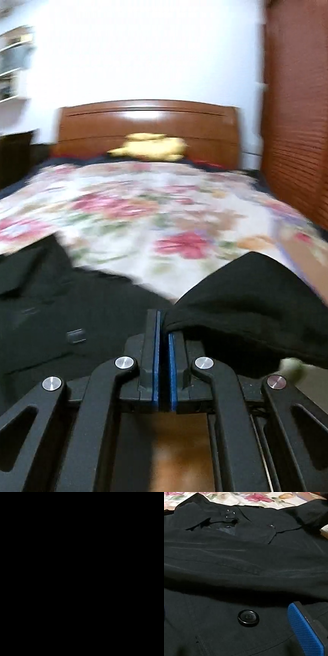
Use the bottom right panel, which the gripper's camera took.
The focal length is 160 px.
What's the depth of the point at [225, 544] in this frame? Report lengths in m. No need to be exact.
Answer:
0.27 meters
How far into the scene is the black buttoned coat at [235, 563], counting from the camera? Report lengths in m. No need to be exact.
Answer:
0.23 meters
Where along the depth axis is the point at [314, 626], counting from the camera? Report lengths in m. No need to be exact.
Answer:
0.08 meters
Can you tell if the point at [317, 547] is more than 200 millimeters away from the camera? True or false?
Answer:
True
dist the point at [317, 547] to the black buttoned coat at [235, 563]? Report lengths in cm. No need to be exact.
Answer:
20 centimeters
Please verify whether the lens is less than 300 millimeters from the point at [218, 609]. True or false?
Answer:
True
